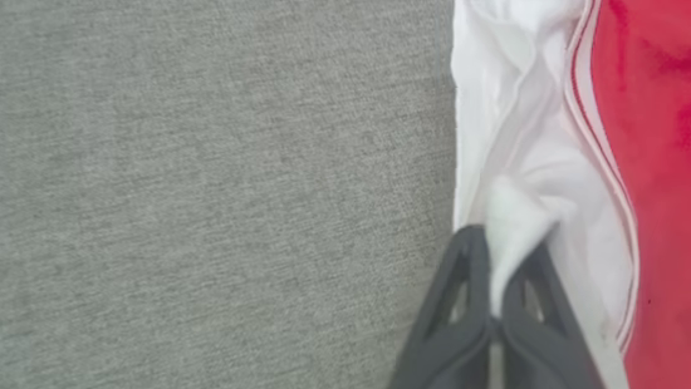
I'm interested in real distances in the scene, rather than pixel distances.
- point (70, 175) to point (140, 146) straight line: 2 centimeters.
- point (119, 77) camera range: 22 centimeters.
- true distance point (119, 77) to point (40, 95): 2 centimeters.
